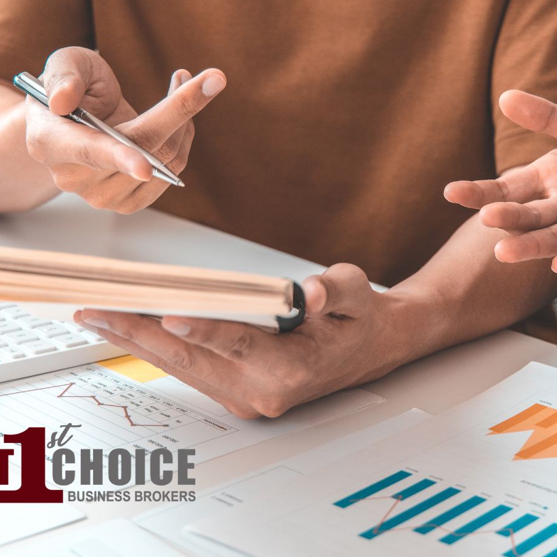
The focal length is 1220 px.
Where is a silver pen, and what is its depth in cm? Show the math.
Location: (96, 124)
Edges: (14, 77), (185, 183)
Apparent size = √((185 - 14)² + (183 - 77)²) = 201 px
Real size ≈ 13.7 cm
Distance from the camera = focal length × real size / apparent size = 1220 × 13.7 / 201 = 83.2 cm
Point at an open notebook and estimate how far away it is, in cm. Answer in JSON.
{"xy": [126, 284], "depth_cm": 58.5}
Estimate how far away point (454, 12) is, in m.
1.087
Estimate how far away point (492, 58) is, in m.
1.090
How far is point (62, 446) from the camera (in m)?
0.691
